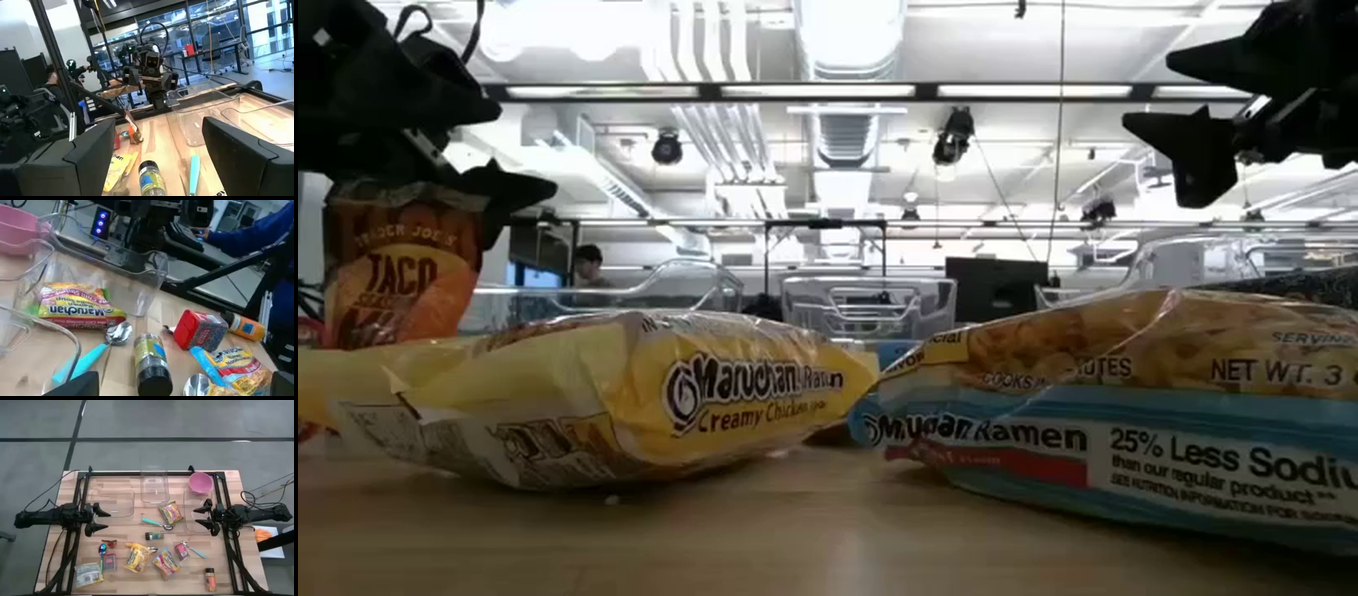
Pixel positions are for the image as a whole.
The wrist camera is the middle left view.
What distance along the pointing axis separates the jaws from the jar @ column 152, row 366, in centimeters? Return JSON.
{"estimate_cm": 21.3}

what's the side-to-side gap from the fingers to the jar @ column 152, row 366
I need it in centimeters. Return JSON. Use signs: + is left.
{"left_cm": 2.3}

